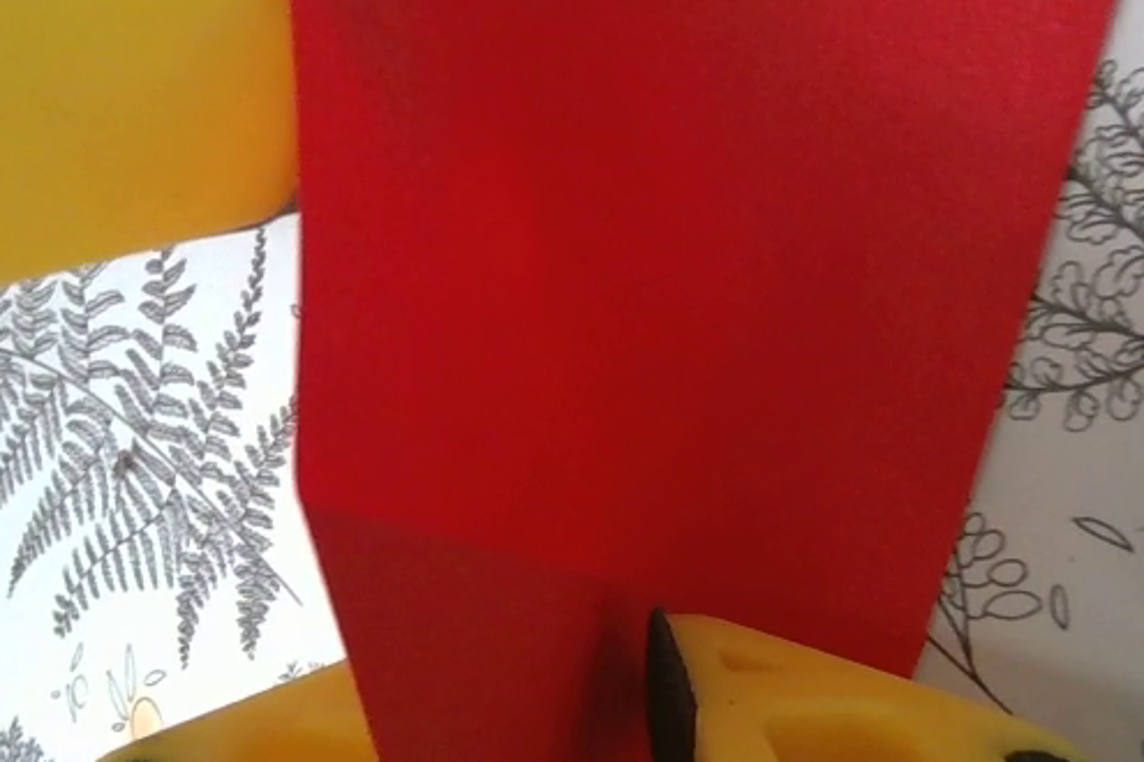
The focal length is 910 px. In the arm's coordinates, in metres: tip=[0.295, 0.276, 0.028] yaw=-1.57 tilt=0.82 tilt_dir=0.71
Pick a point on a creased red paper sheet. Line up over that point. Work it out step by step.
Creased red paper sheet: at (694, 58)
Spot straight below the gripper: (655, 629)
Offset right in the image ≈ 0.017 m
Offset up in the image ≈ 0.059 m
Image right, in the arm's axes = (cos(yaw), sin(yaw)) = (cos(-1.57), sin(-1.57)) = (0.001, -1.000)
Image up, in the arm's axes = (-sin(yaw), cos(yaw)) = (1.000, 0.001)
Move = offset right × image right + offset up × image up = 0.017 × (0.001, -1.000) + 0.059 × (1.000, 0.001) = (0.059, -0.017) m
Goal = tip + move = (0.295, 0.276) + (0.059, -0.017) = (0.354, 0.259) m
Distance to move = √(0.059² + (-0.017)²) = 0.061 m
Lined up already (within 0.02 m)? 0.061 ≥ 0.02, so no
